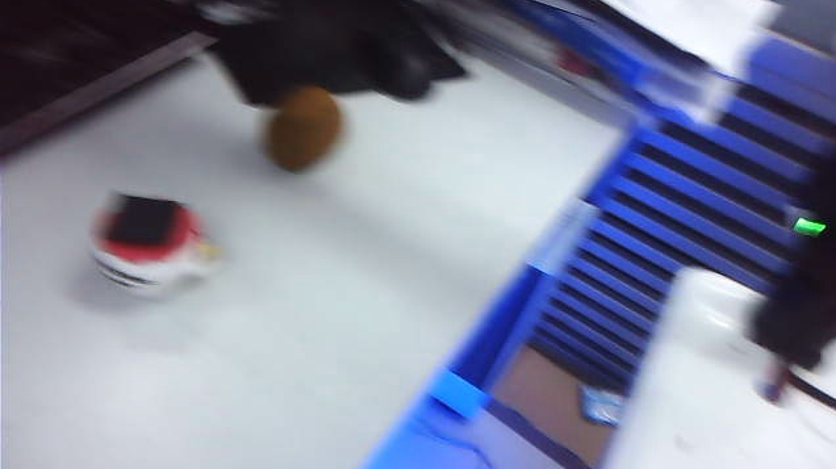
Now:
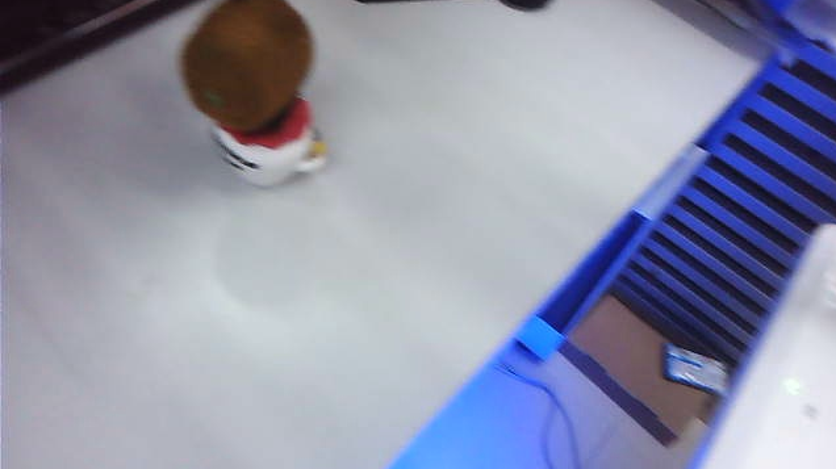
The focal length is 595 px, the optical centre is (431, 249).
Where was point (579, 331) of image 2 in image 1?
[502, 387]
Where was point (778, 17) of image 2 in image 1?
[633, 90]
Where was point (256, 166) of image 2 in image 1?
[143, 280]
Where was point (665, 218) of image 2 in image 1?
[570, 270]
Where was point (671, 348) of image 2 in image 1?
[587, 391]
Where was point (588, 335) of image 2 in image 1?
[511, 390]
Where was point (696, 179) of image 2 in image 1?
[590, 231]
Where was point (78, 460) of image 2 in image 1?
out of view
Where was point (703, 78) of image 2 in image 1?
[573, 152]
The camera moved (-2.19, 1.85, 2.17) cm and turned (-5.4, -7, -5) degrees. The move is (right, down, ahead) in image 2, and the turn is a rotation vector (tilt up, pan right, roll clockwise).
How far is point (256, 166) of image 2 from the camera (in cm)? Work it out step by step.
Match in image 1: (143, 280)
Lens distortion: small
With the camera's turn undone = (143, 280) rotated by (5.4, 7, 5) degrees = (229, 203)
Shift in y = 203 - 166 = 37 px
Pixels from centre = 203 - 249 = -46 px
Depth = (focal length × move down - pixels from centre × move ahead) / shift = (595 × 1.85 - (-46) × 2.17) / 37 = (1100.75 - (-99.82)) / 37 = 1200.57 / 37 = 32.4 cm
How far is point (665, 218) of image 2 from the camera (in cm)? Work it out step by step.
Match in image 1: (570, 270)
Lens distortion: small
With the camera's turn undone = (570, 270) rotated by (5.4, 7, 5) degrees = (649, 229)
Shift in x = 649 - 665 = -16 px
Pixels from centre = 649 - 431 = 218 px
Depth = (focal length × move right - pixels from centre × move ahead) / shift = (595 × (-2.19) - 218 × 2.17) / (-16) = (-1303.05 - 473.06) / (-16) = -1776.11 / (-16) = 111.0 cm
